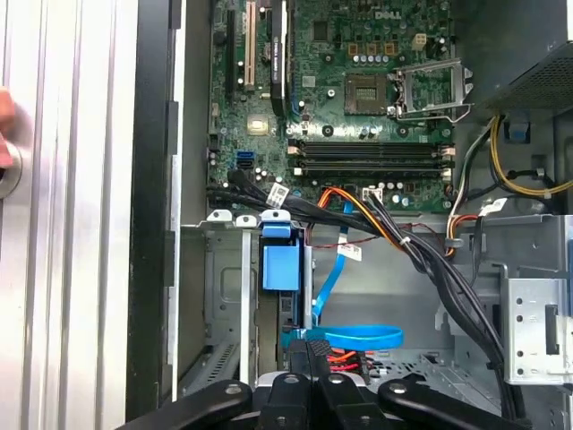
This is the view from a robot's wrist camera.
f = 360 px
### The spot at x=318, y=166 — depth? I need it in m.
0.34 metres

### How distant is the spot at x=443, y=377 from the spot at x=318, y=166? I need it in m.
0.22 metres

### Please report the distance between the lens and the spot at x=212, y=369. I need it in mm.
279 millimetres

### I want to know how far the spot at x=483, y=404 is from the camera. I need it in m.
0.26 metres

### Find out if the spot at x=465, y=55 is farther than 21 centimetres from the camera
Yep

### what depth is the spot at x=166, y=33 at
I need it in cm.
20 centimetres

